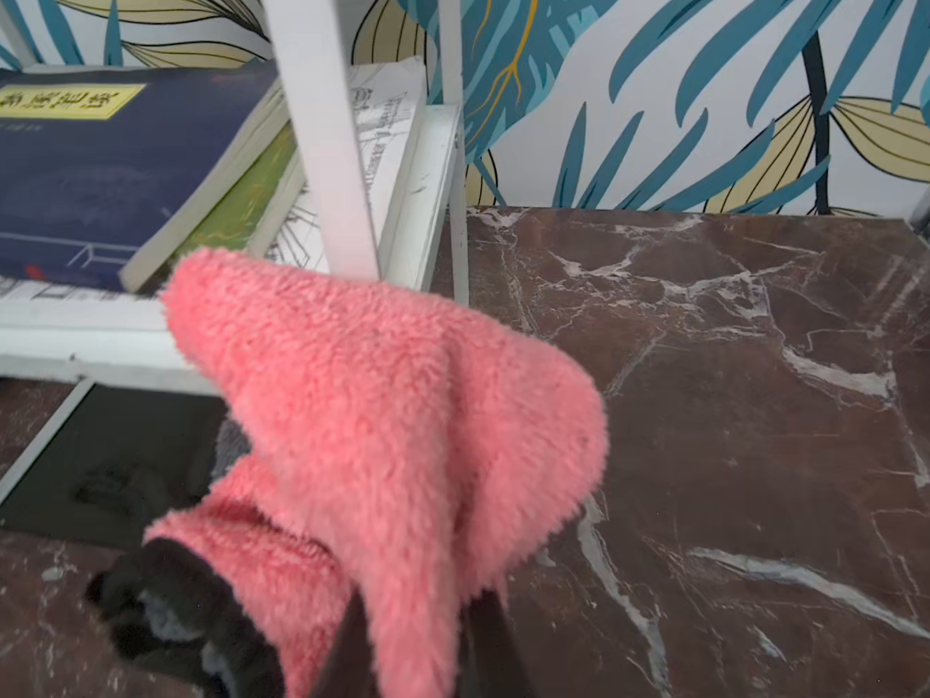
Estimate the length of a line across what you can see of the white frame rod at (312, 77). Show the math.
Actual size ≈ 1.2 cm
Edge pixels: (282, 83), (347, 72)
Size in the image = √((347 − 282)² + (83 − 72)²) = 66 px
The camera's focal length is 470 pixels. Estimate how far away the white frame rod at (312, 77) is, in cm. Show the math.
Distance = focal length × actual size / size in the image = 470 × 1.2 / 66 = 8.5 cm
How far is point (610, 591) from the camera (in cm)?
25.2
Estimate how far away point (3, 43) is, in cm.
53.8
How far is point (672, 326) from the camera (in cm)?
38.0
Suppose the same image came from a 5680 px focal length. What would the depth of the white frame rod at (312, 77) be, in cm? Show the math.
Distance = focal length × actual size / size in the image = 5680 × 1.2 / 66 = 103.3 cm
